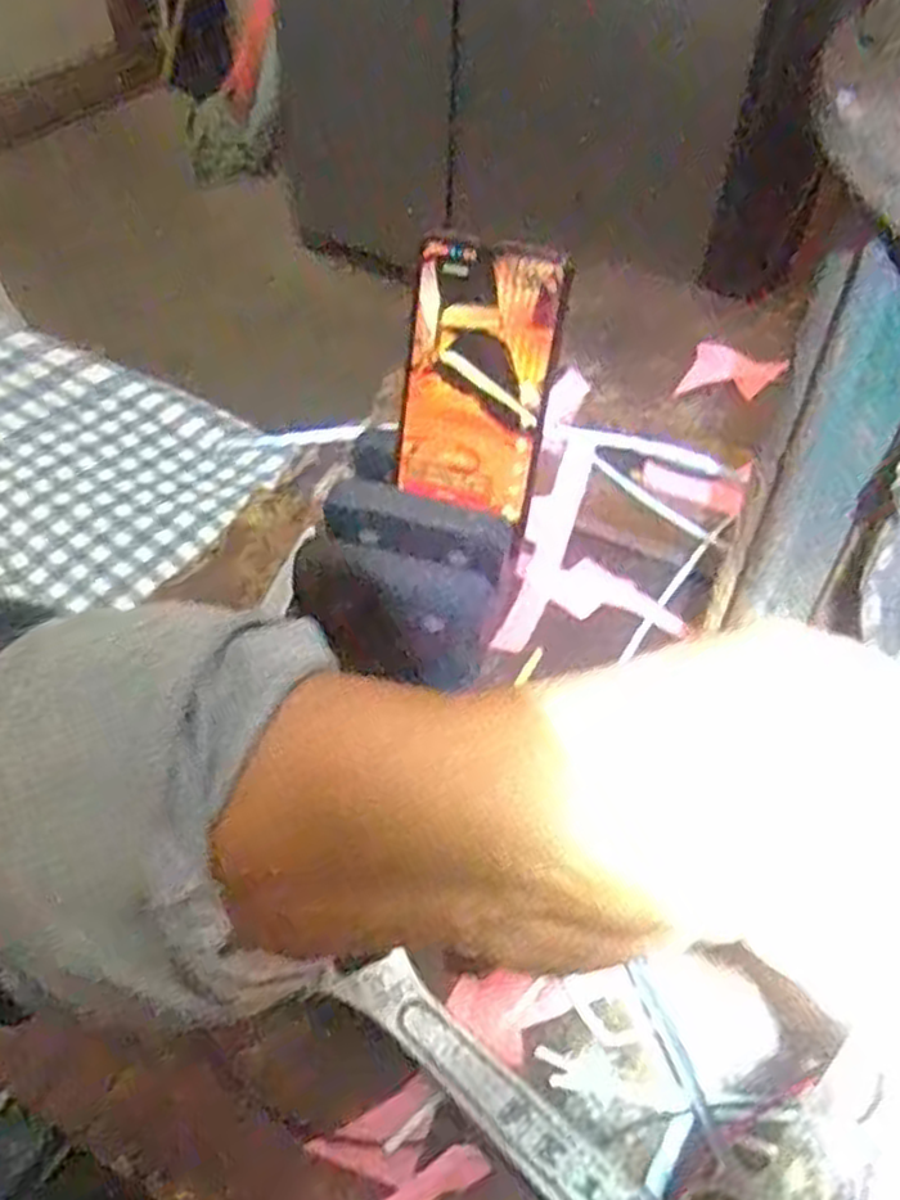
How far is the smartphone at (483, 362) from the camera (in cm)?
50.4
